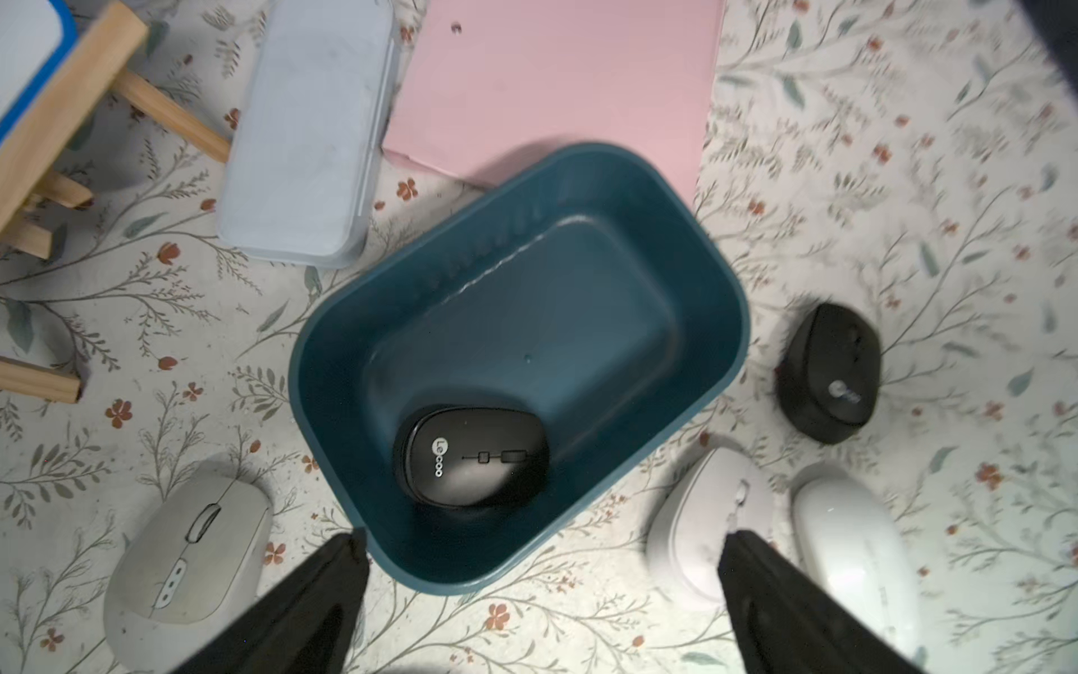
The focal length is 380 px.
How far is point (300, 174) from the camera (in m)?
0.253
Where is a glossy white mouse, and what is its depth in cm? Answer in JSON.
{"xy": [851, 546], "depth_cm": 23.3}
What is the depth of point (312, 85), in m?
0.264
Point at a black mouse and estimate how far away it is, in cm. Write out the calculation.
Location: (828, 370)
Edge pixels: (805, 434), (860, 316)
Span in the image = sqrt((860 - 805)^2 + (434 - 316)^2) = 130 px
True span ≈ 9.1 cm
Depth = focal length * true span / span in the image = 380 * 9.1 / 130 = 26.6 cm
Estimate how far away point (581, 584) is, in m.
0.247
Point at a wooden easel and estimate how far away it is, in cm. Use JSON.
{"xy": [95, 71], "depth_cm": 19.7}
